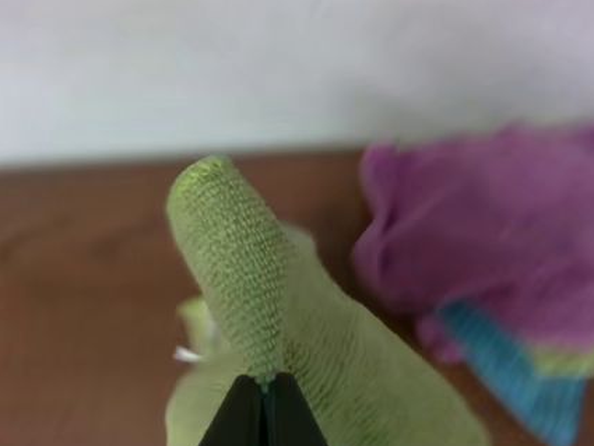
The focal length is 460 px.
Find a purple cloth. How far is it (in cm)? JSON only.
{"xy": [512, 231], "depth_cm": 31.3}
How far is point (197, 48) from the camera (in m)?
0.397
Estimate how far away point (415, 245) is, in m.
0.348
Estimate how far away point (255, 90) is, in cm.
44.4
